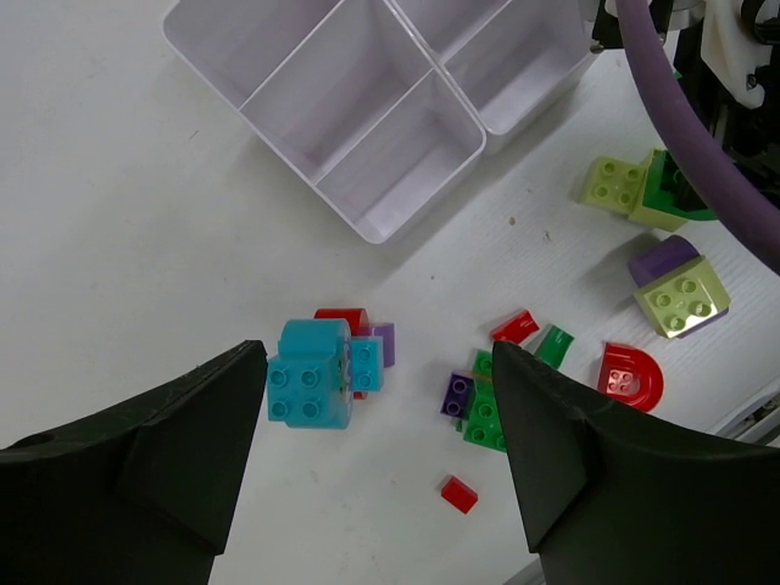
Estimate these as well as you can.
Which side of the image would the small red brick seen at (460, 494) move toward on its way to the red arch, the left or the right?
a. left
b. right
b
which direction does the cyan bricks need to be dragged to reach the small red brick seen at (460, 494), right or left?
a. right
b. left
a
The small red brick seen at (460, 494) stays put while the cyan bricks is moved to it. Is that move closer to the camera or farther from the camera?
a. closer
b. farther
b
